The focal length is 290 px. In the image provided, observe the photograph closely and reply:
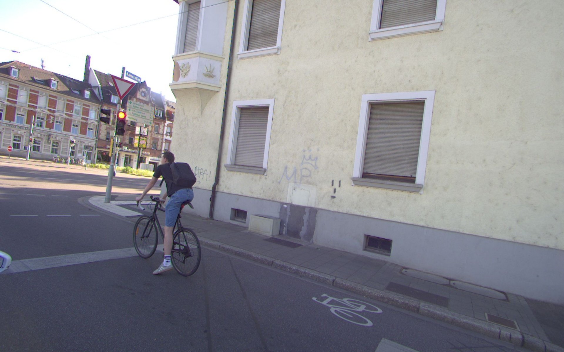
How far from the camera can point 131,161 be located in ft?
200

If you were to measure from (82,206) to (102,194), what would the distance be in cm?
415

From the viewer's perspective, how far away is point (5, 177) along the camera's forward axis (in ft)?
46.1

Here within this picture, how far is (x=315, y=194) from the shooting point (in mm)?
7345

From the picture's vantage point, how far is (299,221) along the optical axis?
7439 millimetres

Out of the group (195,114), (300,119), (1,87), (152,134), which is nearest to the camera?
(300,119)

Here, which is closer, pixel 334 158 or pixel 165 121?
pixel 334 158

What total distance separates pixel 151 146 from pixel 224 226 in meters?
62.9

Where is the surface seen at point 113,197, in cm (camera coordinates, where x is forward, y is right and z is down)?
(1184, -695, 53)

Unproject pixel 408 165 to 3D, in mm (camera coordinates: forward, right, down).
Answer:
(6391, 2750, -394)

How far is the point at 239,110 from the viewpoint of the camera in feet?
29.2

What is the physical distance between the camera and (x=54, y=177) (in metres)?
17.2

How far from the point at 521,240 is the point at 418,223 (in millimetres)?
1704

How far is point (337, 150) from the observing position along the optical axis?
709cm

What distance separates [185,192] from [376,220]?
4.18 m

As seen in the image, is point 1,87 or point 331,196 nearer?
point 331,196

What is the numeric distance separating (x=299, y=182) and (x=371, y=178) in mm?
1833

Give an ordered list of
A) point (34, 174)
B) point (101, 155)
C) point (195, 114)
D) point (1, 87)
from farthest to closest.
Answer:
1. point (101, 155)
2. point (1, 87)
3. point (34, 174)
4. point (195, 114)

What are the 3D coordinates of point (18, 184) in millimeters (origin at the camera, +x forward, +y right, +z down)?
(11860, -10855, 34)

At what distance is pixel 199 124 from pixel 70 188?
26.1 feet

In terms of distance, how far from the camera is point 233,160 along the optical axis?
8909 mm

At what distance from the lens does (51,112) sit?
48.2 meters

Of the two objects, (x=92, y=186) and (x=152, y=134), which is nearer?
(x=92, y=186)
